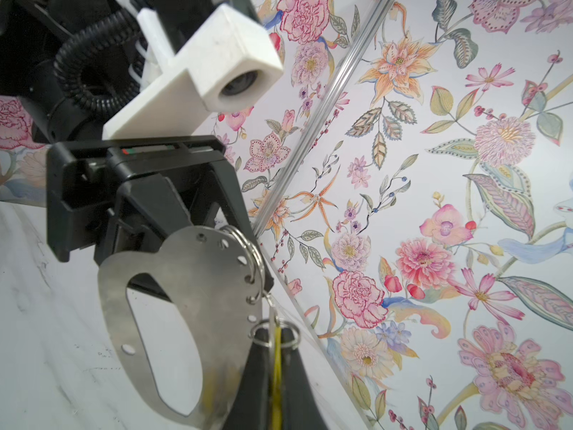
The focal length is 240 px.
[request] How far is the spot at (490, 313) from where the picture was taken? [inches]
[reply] Measured from the camera, the spot at (490, 313) is 19.9in away.
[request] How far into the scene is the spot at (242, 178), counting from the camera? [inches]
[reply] The spot at (242, 178) appears at a camera distance of 33.2in.
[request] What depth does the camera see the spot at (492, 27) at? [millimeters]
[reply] The spot at (492, 27) sits 559mm from the camera.
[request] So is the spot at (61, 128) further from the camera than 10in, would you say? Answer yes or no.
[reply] No
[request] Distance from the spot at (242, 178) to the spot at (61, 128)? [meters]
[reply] The Euclidean distance from the spot at (61, 128) to the spot at (242, 178) measures 0.716m.
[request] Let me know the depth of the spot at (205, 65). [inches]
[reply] The distance between the lens and the spot at (205, 65) is 3.3in.
